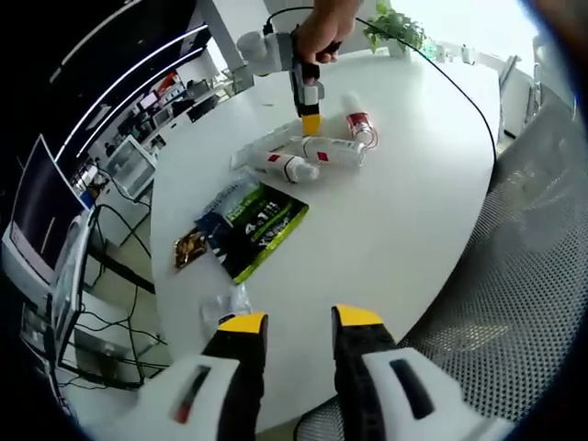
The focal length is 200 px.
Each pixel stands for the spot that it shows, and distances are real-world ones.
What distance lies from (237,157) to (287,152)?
10.2cm

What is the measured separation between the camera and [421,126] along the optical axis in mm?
253

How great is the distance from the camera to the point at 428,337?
0.351ft

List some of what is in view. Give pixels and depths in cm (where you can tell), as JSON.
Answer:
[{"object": "potted plant", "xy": [395, 23]}, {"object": "mesh chair", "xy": [514, 239]}, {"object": "red-capped bottle", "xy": [360, 124], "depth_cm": 24.1}, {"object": "clear wrapper", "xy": [225, 301]}, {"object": "small brown packet", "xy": [188, 246], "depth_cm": 24.9}]

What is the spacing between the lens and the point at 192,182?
1.211 feet

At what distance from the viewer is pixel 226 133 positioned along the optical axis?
1.583ft

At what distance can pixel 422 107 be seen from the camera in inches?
11.47

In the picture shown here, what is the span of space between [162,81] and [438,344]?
17.911 ft

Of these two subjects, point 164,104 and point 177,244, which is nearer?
point 177,244

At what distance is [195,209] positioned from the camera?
30.0 cm

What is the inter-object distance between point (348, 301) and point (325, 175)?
160mm

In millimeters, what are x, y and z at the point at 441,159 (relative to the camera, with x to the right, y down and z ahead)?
(195, -84, 200)

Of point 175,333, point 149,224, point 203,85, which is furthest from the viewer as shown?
point 203,85

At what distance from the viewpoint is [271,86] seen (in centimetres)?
73.0

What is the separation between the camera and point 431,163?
0.662ft

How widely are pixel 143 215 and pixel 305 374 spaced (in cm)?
267.0

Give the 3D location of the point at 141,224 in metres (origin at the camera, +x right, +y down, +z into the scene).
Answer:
(-2.025, 0.044, 1.910)

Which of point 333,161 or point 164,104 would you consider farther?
point 164,104
